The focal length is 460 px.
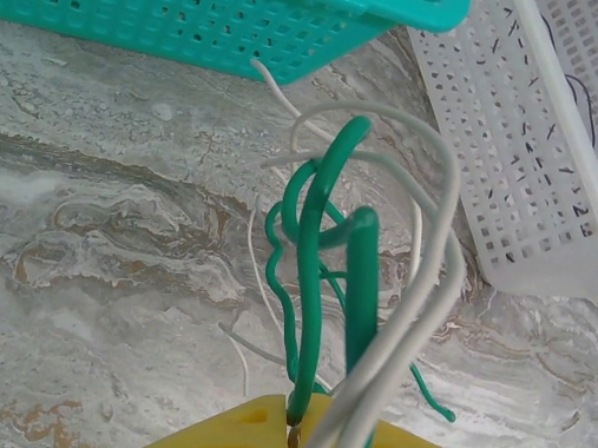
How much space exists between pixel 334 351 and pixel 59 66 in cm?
19.5

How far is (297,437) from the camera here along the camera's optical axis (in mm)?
71

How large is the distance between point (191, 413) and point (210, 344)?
0.100 feet

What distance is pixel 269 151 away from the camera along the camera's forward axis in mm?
263

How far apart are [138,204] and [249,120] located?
0.083 metres

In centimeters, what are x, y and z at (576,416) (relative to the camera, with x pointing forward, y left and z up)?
(31.0, -18.8, -13.1)

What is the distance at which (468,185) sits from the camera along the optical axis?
308 mm

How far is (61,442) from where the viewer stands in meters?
0.168

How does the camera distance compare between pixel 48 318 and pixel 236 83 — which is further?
pixel 236 83

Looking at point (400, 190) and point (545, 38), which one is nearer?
point (545, 38)

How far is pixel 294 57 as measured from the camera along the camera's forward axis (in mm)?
240

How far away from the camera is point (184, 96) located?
0.249 metres

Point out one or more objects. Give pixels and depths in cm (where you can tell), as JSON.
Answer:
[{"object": "thick-looking green cable", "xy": [321, 236]}, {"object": "pale cream cable", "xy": [427, 283]}, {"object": "teal basket", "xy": [197, 12], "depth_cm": 20.1}]

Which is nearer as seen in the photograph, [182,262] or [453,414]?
[182,262]

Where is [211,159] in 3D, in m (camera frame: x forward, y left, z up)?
(0.243, 0.046, 0.033)

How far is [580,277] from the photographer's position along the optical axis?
0.784ft

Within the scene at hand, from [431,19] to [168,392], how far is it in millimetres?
190

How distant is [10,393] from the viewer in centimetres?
16.6
